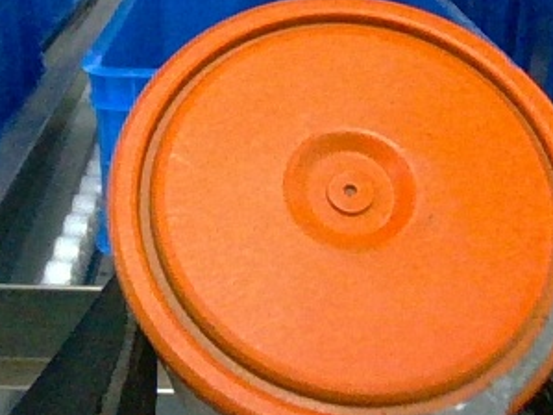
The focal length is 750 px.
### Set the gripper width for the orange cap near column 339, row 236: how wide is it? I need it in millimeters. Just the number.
42

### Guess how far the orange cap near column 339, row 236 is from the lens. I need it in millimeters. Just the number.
66

